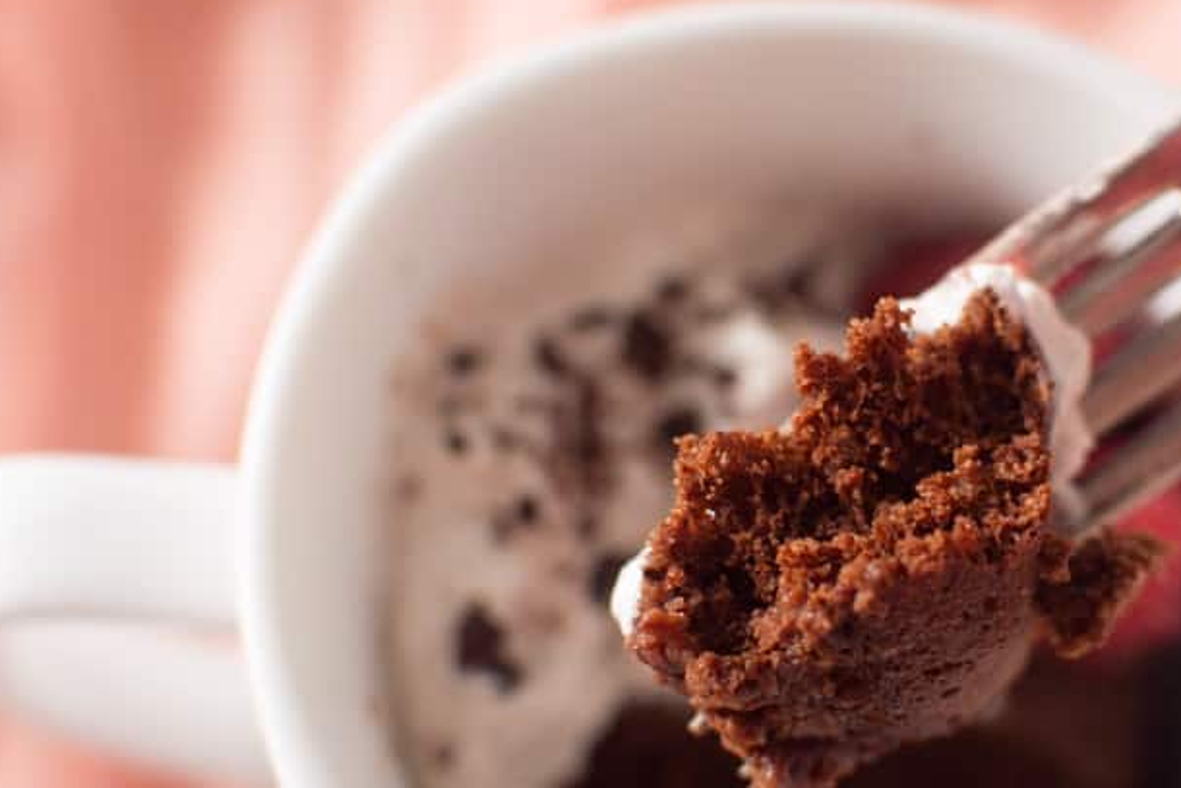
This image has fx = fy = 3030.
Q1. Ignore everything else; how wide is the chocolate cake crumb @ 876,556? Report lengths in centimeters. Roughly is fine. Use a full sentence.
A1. In reality, the chocolate cake crumb @ 876,556 is 3 centimeters wide.

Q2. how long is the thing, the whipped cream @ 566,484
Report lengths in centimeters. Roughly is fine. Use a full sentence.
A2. The real-world length of the whipped cream @ 566,484 comes to approximately 5 centimeters.

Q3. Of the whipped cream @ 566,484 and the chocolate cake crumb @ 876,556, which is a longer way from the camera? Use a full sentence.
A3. Comparing the chocolate cake crumb @ 876,556 and the whipped cream @ 566,484, the more distant object is the whipped cream.

